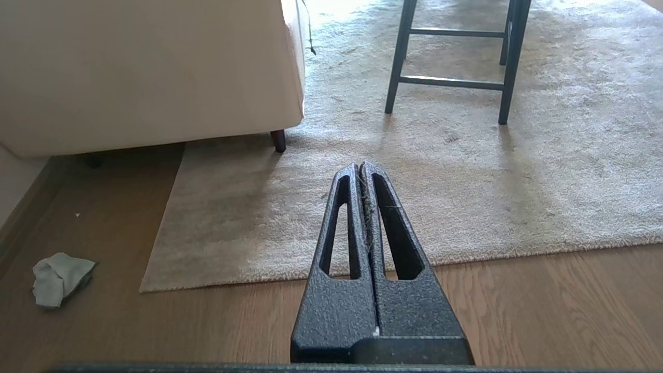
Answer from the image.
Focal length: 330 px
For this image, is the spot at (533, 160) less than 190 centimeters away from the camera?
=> yes
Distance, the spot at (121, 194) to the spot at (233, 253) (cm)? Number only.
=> 47.6
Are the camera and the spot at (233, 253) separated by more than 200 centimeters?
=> no
